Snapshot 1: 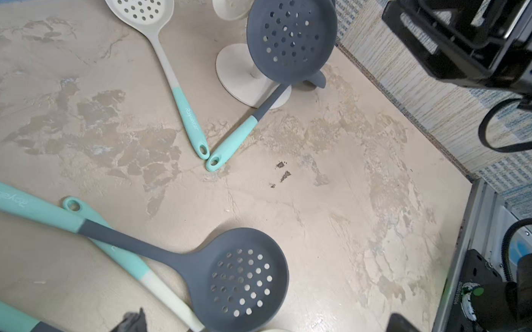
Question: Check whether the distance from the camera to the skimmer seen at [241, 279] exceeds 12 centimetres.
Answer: yes

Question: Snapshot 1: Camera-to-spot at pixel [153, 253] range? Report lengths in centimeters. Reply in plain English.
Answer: That's 25.8 centimetres.

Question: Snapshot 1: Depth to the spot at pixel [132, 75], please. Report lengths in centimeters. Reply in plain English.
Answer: It's roughly 36.2 centimetres from the lens.

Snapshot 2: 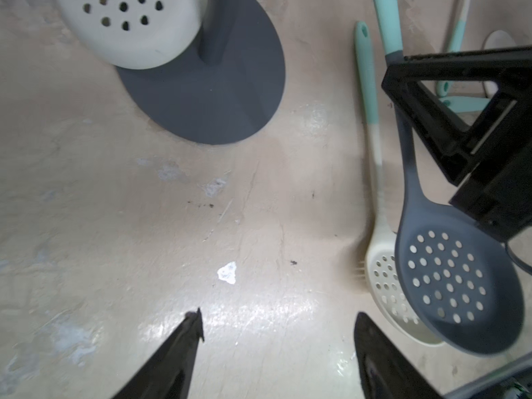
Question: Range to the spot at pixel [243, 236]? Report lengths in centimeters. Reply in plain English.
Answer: Maybe 20.1 centimetres.

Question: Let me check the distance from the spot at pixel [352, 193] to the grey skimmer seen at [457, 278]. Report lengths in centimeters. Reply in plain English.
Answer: 10.9 centimetres or so.

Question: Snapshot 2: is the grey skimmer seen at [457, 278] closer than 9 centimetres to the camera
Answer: no

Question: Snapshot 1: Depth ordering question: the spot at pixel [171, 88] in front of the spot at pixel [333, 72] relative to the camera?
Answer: yes

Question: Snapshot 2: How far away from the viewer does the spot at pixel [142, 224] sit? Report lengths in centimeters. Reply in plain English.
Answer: The camera is 17.5 centimetres from the spot at pixel [142, 224].

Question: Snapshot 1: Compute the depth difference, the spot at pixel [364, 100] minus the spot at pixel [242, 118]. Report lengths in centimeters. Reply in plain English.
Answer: Roughly 14.7 centimetres farther from the camera.

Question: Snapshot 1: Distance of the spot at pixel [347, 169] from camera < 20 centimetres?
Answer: no

